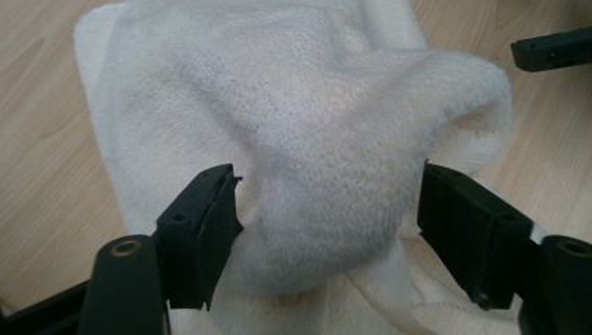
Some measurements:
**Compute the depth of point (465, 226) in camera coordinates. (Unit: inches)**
3.0 inches

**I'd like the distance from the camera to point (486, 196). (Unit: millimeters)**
77 millimeters

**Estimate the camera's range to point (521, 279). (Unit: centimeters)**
6.8 centimeters

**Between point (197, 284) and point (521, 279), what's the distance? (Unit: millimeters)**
73 millimeters

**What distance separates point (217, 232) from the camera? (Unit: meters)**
0.080 meters

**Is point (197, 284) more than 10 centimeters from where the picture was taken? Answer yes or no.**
no

